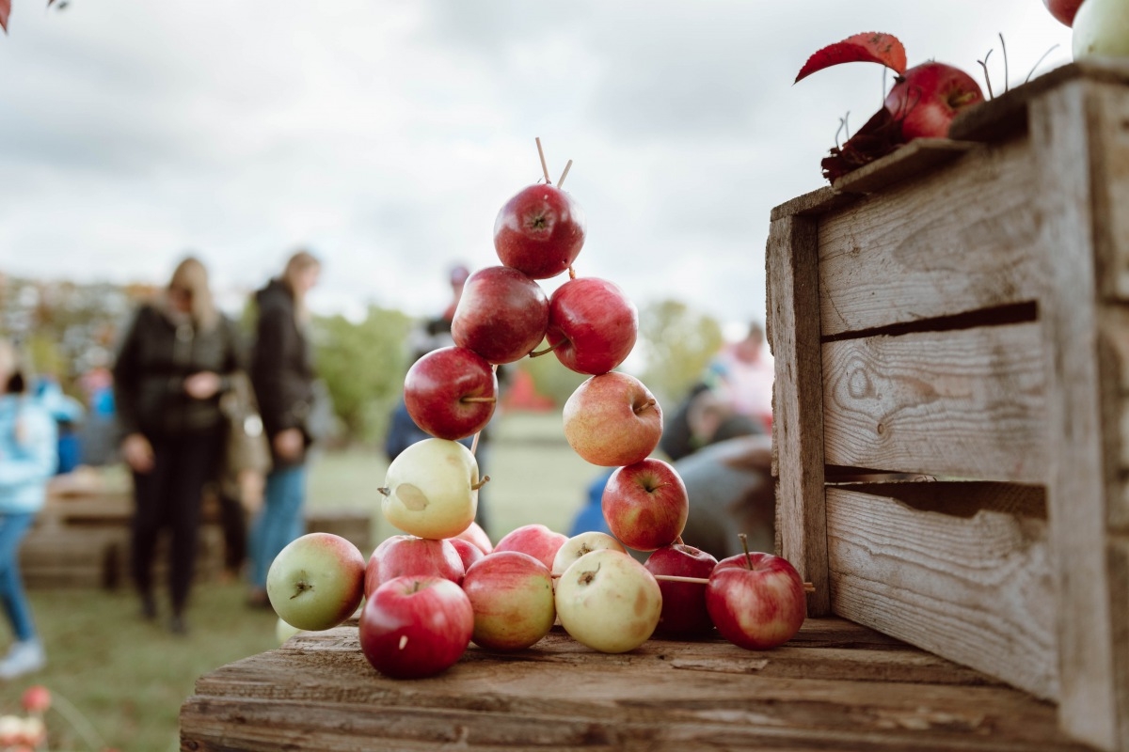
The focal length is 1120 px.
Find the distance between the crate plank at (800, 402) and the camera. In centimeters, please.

76.7 centimeters

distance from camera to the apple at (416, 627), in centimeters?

62.5 centimeters

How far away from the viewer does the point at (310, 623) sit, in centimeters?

71.9 centimeters

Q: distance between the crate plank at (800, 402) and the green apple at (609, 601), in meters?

0.203 meters

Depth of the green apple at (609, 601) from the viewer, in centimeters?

67.2 centimeters

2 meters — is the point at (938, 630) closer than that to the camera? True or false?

true

